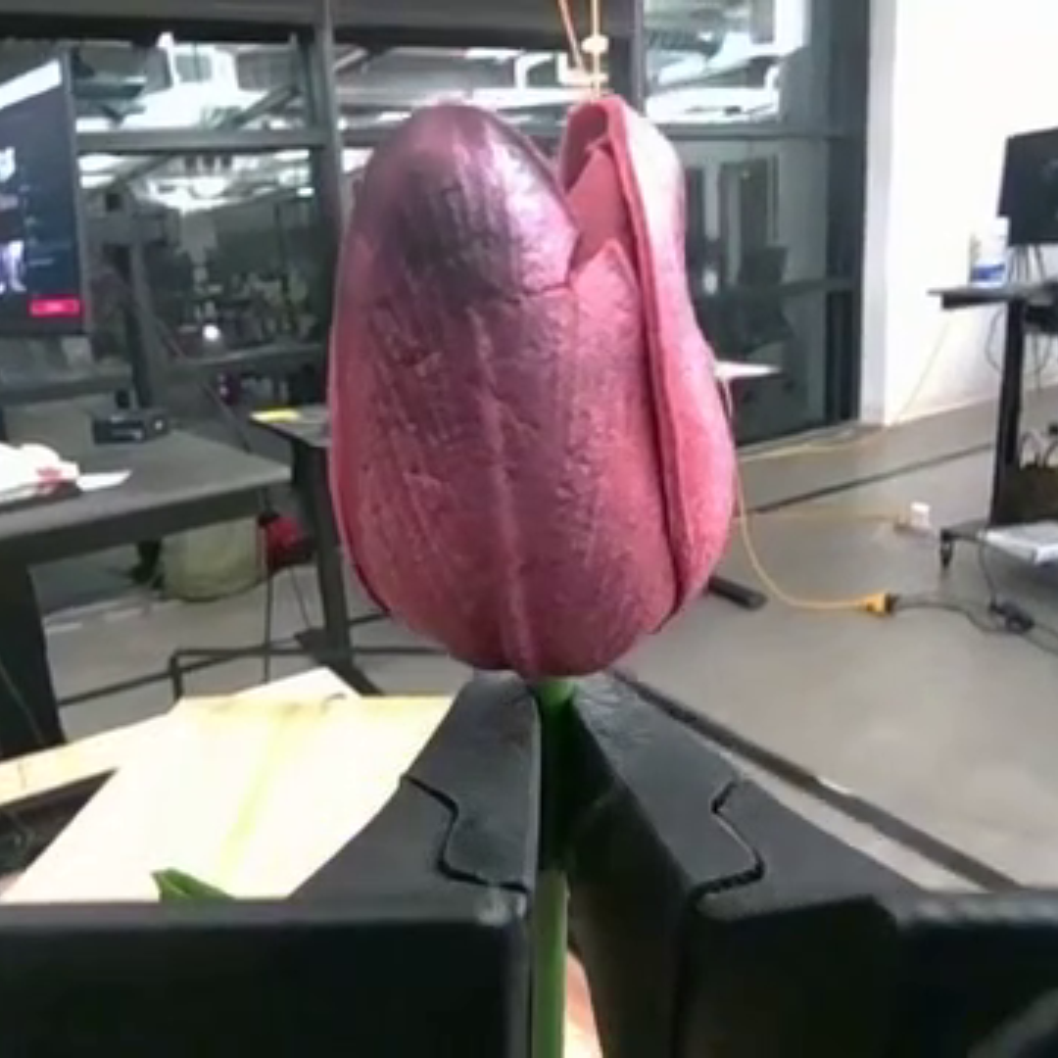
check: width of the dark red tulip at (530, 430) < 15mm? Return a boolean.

False

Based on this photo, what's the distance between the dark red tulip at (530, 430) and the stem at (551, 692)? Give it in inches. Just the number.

1.1

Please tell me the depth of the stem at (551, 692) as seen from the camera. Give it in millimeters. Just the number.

95

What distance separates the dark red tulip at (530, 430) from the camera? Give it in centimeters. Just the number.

8.5

